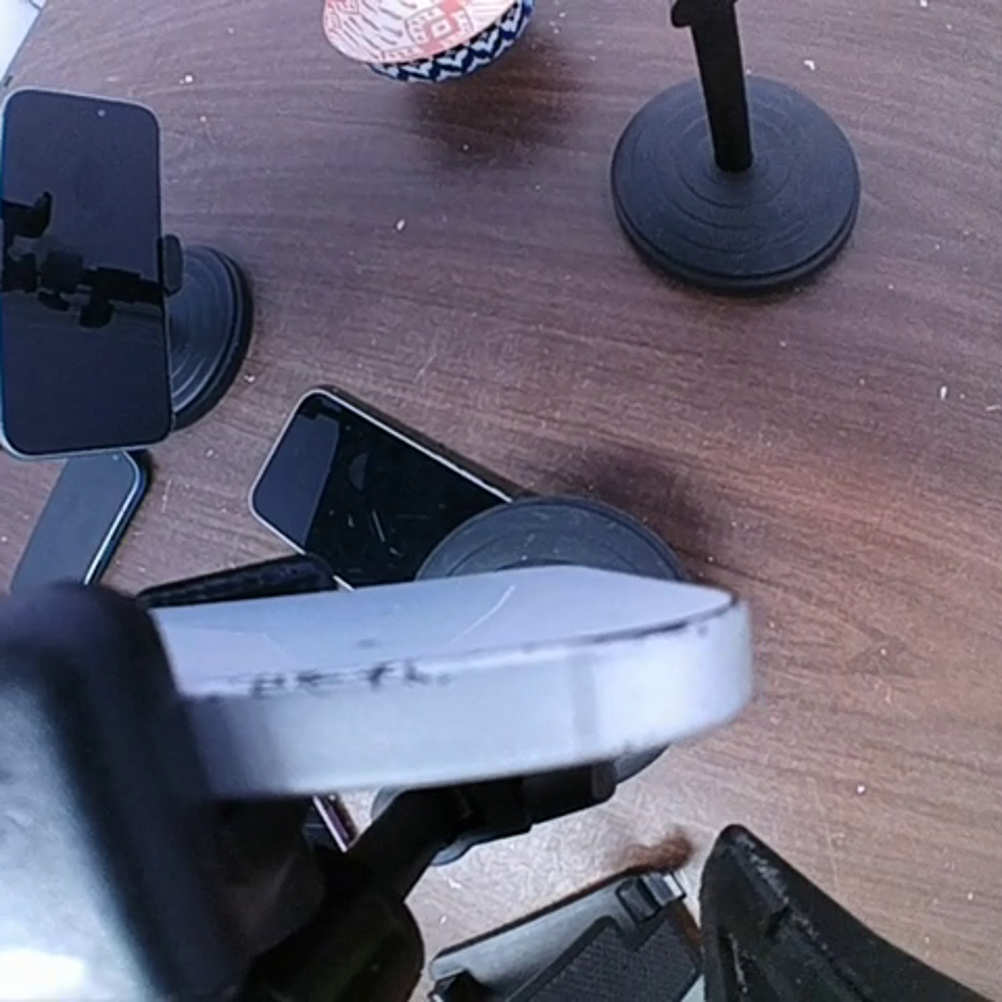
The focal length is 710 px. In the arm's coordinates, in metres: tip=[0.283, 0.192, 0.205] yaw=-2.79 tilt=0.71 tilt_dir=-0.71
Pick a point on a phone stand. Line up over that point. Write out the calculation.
Phone stand: at (735, 176)
Going straight down, the gripper lands at: (636, 713)
Offset right in the image ≈ 0.064 m
Offset up in the image ≈ 0.216 m
Image right, in the arm's axes = (cos(yaw), sin(yaw)) = (cos(-2.79), sin(-2.79)) = (-0.939, -0.344)
Image up, in the arm's axes = (-sin(yaw), cos(yaw)) = (0.344, -0.939)
Move = offset right × image right + offset up × image up = 0.064 × (-0.939, -0.344) + 0.216 × (0.344, -0.939) = (0.014, -0.225) m
New position = tip + move = (0.283, 0.192) + (0.014, -0.225) = (0.297, -0.033) m
Length of the move = √(0.014² + (-0.225)²) = 0.225 m
Lined up before the move (within 0.02 m)? 0.225 ≥ 0.02, so no
